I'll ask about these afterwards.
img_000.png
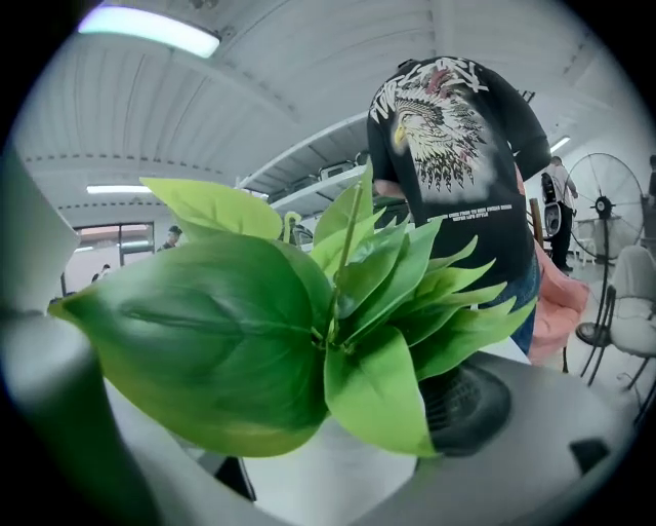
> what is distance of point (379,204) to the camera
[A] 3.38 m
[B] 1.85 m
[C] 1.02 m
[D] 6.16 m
C
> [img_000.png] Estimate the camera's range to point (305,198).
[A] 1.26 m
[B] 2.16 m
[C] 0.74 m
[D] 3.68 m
A
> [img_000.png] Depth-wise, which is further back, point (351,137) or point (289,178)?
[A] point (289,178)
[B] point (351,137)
A
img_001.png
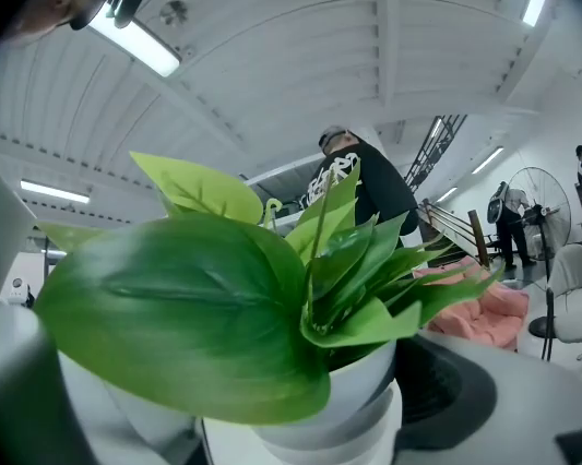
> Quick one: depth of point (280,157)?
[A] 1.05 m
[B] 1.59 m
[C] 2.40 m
C
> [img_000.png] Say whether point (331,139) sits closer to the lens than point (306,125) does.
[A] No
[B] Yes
B
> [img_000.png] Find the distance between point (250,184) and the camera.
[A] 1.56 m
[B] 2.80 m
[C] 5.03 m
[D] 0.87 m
A
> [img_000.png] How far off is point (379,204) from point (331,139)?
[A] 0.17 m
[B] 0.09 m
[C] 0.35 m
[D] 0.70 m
D
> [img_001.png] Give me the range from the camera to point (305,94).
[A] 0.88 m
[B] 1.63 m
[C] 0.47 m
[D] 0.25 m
B
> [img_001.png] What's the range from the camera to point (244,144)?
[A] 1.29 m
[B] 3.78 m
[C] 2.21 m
C
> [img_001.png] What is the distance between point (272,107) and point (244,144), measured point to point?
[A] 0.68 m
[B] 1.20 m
A
